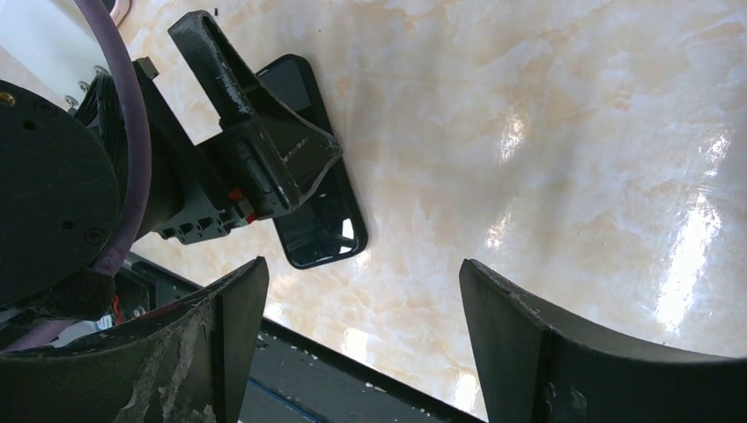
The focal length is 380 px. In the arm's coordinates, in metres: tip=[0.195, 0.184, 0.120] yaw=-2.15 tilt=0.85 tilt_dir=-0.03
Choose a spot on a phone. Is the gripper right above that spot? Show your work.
Phone: at (325, 220)
Going straight down, the gripper lands at: (454, 221)
Error right in the picture: about -0.093 m
Error up in the picture: about -0.008 m
Picture right, in the arm's axes = (cos(yaw), sin(yaw)) = (cos(-2.15), sin(-2.15)) = (-0.547, -0.837)
Picture up, in the arm's axes = (-sin(yaw), cos(yaw)) = (0.837, -0.547)
Move = error right * picture right + error up * picture up = -0.093 * (-0.547, -0.837) + (-0.008) * (0.837, -0.547) = (0.044, 0.082) m
New position = tip + move = (0.195, 0.184) + (0.044, 0.082) = (0.239, 0.266) m
Length of the move = sqrt(0.044^2 + 0.082^2) = 0.093 m
Lined up (within 0.02 m)? 0.093 >= 0.02, so no
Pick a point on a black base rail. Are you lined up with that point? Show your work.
Black base rail: at (352, 374)
Going straight down, the gripper lands at: (454, 221)
Error right in the picture: about -0.082 m
Error up in the picture: about -0.138 m
Picture right, in the arm's axes = (cos(yaw), sin(yaw)) = (cos(-2.15), sin(-2.15)) = (-0.547, -0.837)
Picture up, in the arm's axes = (-sin(yaw), cos(yaw)) = (0.837, -0.547)
Move = error right * picture right + error up * picture up = -0.082 * (-0.547, -0.837) + (-0.138) * (0.837, -0.547) = (-0.071, 0.144) m
New position = tip + move = (0.195, 0.184) + (-0.071, 0.144) = (0.124, 0.328) m
Length of the move = sqrt((-0.071)^2 + 0.144^2) = 0.161 m
Lined up (within 0.02 m)? 0.161 >= 0.02, so no
